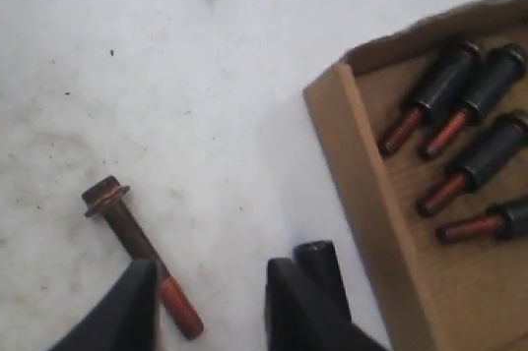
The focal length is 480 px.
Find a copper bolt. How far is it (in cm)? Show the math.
Pixel: (441, 196)
Endpoints: (419, 213), (465, 176)
Size in the image = sqrt((465 - 419)^2 + (213 - 176)^2) = 59 px
Actual size ≈ 2.7 cm
Depth = focal length * actual size / size in the image = 480 * 2.7 / 59 = 22.0 cm
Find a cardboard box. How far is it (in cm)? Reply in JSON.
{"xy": [452, 302], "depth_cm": 23.4}
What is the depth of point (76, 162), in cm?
20.3
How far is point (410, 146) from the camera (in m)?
0.24
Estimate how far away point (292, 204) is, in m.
0.22
